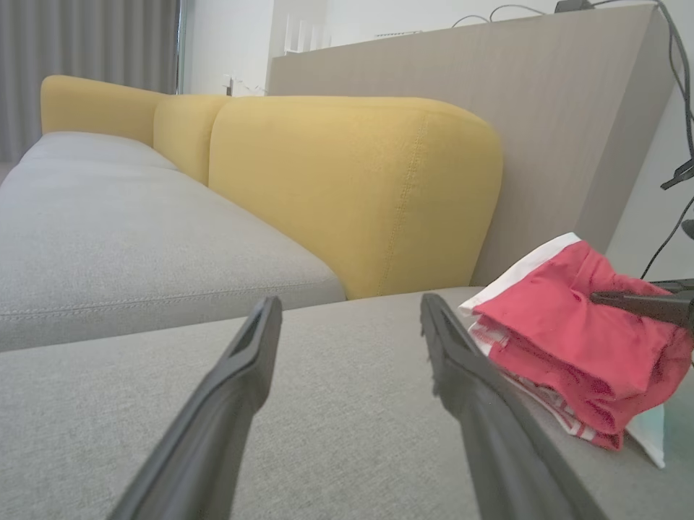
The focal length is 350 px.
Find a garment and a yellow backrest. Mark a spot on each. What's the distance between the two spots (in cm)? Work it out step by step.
Garment: pixel (596, 358), depth: about 28.2 cm
Yellow backrest: pixel (365, 172), depth: about 66.2 cm
Gap across the image: about 31.2 cm
Depth gap = 66.2 - 28.2 = 38.0 cm
Distance = sqrt(gap across the image^2 + depth gap^2) = sqrt(31.2^2 + 38.0^2) = 49.2 cm
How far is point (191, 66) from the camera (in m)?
2.71
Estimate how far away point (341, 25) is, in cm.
160.2
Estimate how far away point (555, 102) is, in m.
0.67
